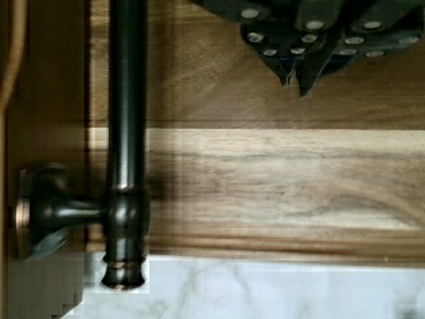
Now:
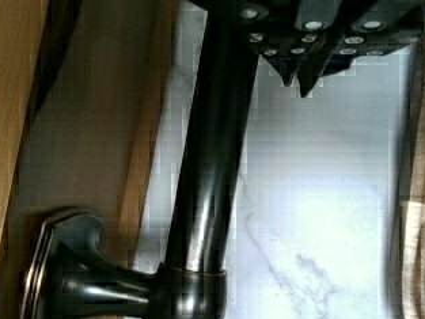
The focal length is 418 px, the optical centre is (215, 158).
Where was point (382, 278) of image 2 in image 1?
hidden
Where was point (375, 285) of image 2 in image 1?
hidden
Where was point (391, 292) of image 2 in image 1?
hidden
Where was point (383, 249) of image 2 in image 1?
hidden
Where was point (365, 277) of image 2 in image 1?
hidden
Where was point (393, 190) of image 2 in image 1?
hidden
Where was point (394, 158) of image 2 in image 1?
hidden
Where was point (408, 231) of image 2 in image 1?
hidden
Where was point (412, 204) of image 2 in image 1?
hidden
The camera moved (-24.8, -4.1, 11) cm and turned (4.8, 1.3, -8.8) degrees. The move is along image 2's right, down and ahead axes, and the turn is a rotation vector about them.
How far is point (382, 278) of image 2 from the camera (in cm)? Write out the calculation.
Match in image 1: hidden, so can't triangulate
Estimated depth ≈ 21.1 cm
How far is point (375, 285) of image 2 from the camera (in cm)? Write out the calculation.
Match in image 1: hidden, so can't triangulate
Estimated depth ≈ 21.1 cm
